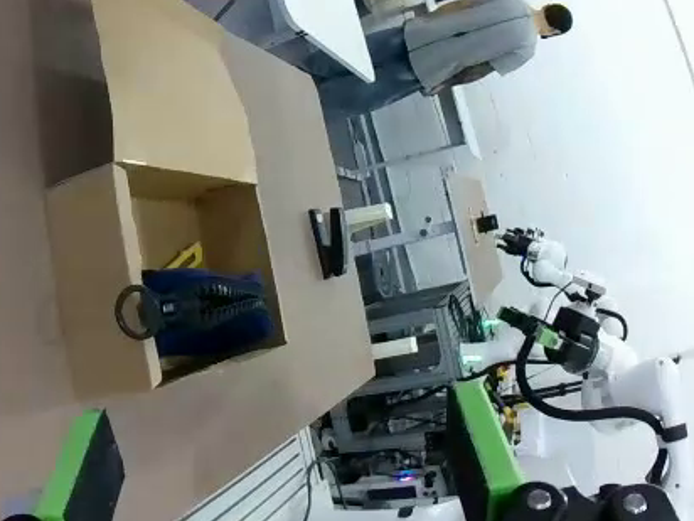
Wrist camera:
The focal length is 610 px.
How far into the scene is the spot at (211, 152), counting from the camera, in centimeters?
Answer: About 58.4 cm
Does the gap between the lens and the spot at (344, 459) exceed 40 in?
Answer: Yes
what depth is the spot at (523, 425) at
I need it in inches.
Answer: About 107.0 in
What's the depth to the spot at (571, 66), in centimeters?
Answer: About 387.3 cm
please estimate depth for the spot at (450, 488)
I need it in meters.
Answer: About 2.662 m
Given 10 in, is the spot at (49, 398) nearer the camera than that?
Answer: No
